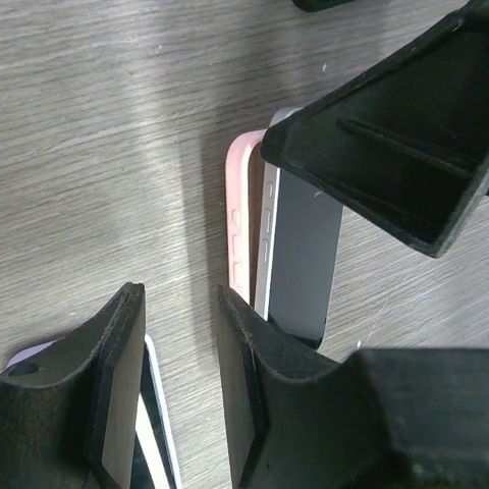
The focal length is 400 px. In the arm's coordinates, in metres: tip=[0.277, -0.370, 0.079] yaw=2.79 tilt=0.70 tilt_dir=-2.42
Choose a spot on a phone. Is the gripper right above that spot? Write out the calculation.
Phone: at (154, 464)
Where the gripper would land: (134, 250)
Offset right in the image: about 0.006 m
Offset up in the image: about -0.133 m
Image right, in the arm's axes = (cos(yaw), sin(yaw)) = (cos(2.79), sin(2.79)) = (-0.939, 0.344)
Image up, in the arm's axes = (-sin(yaw), cos(yaw)) = (-0.344, -0.939)
Move = offset right * image right + offset up * image up = 0.006 * (-0.939, 0.344) + (-0.133) * (-0.344, -0.939) = (0.040, 0.127) m
New position = tip + move = (0.277, -0.370) + (0.040, 0.127) = (0.317, -0.243) m
Distance to move = sqrt(0.040^2 + 0.127^2) = 0.133 m
Lined up (within 0.02 m)? 0.133 >= 0.02, so no
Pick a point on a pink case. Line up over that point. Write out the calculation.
Pink case: at (238, 157)
Where the gripper would land: (134, 250)
Offset right in the image: about 0.041 m
Offset up in the image: about 0.048 m
Image right, in the arm's axes = (cos(yaw), sin(yaw)) = (cos(2.79), sin(2.79)) = (-0.939, 0.344)
Image up, in the arm's axes = (-sin(yaw), cos(yaw)) = (-0.344, -0.939)
Move = offset right * image right + offset up * image up = 0.041 * (-0.939, 0.344) + 0.048 * (-0.344, -0.939) = (-0.055, -0.031) m
New position = tip + move = (0.277, -0.370) + (-0.055, -0.031) = (0.222, -0.401) m
Distance to move = sqrt((-0.055)^2 + (-0.031)^2) = 0.063 m
Lined up already (within 0.02 m)? 0.063 >= 0.02, so no
